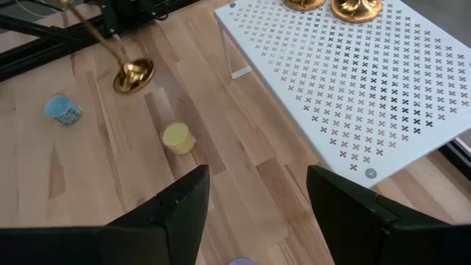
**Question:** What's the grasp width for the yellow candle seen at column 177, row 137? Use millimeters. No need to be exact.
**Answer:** 61 millimeters.

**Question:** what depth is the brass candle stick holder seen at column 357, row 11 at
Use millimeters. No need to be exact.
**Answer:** 319 millimeters.

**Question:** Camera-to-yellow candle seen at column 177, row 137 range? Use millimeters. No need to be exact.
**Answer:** 399 millimeters.

